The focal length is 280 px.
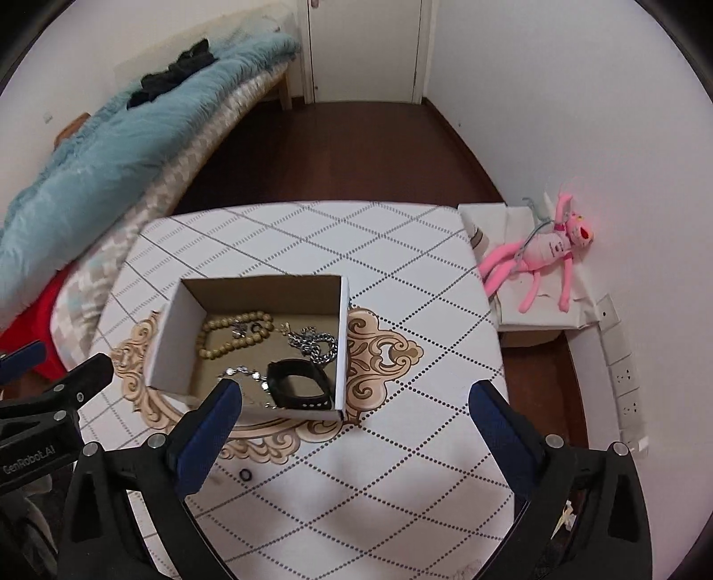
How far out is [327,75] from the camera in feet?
5.073

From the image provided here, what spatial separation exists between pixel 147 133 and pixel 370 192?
895 millimetres

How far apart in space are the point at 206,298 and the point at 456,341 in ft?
0.931

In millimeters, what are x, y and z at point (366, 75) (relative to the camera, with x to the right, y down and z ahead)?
(90, -1735, 1563)

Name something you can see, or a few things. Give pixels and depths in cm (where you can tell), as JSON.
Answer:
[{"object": "pink plush toy", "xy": [541, 254], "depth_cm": 61.7}, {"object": "table", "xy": [401, 490], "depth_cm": 21.2}, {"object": "ring", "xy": [245, 475]}, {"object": "cardboard box", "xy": [340, 338], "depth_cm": 21.5}]

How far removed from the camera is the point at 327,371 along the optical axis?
0.882 feet

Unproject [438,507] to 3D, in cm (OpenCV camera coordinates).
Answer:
(8.1, 19.5, 20.0)

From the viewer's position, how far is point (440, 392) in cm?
26.2

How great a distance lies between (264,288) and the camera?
0.262 metres

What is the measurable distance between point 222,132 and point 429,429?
38.37 inches

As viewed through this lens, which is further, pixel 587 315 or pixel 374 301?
pixel 587 315

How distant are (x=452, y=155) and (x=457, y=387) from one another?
146.2 cm

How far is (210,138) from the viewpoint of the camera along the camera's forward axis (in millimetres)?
641

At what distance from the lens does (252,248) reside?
1.176 feet

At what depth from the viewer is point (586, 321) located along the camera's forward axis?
55.9 centimetres

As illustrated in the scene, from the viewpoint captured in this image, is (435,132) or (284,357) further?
(435,132)

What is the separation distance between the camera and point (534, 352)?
2.404 ft

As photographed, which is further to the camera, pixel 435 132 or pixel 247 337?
pixel 435 132
